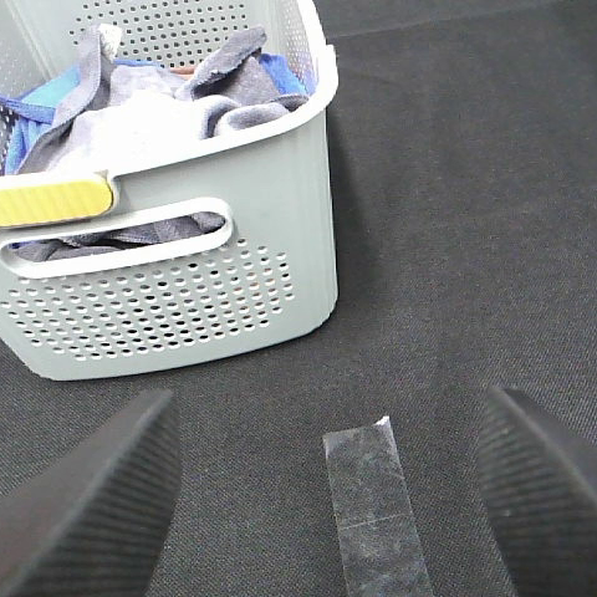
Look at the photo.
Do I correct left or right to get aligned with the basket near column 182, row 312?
left
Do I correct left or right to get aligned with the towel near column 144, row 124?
left
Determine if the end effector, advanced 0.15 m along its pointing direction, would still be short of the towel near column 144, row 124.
yes
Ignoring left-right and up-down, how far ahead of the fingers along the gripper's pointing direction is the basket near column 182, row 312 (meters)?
0.244
